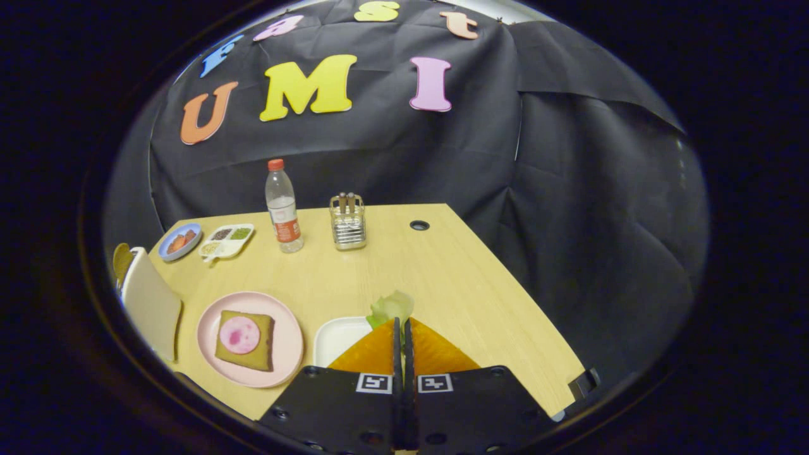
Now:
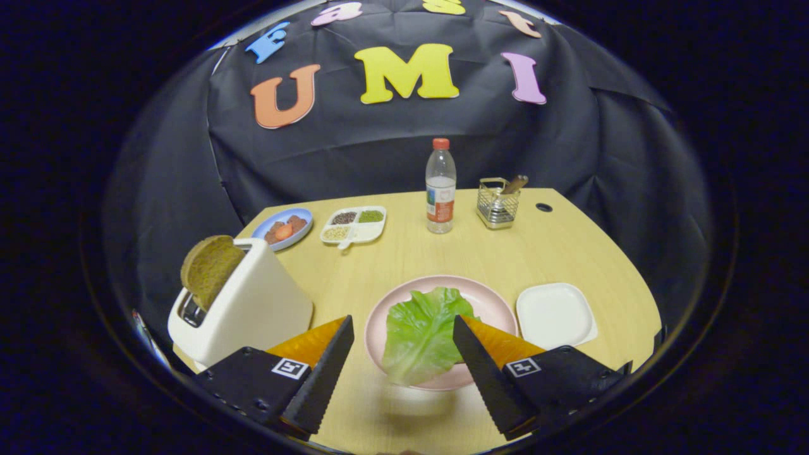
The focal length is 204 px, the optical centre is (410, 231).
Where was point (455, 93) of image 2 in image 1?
[347, 106]
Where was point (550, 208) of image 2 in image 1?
[426, 226]
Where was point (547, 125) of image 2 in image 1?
[453, 134]
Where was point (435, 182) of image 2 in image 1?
[276, 202]
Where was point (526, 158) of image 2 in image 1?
[424, 171]
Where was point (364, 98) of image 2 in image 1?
[262, 116]
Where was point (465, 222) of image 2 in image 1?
[317, 241]
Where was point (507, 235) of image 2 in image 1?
[355, 256]
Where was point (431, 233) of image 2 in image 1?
[281, 252]
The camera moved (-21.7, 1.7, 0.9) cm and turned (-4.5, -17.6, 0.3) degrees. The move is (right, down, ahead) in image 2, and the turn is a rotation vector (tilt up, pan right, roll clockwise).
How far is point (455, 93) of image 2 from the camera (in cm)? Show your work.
In image 1: (347, 106)
Lens distortion: too large to triangulate
Estimated depth ≈ 56.4 cm
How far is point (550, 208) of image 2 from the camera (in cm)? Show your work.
In image 1: (426, 226)
Lens distortion: too large to triangulate
Estimated depth ≈ 51.9 cm
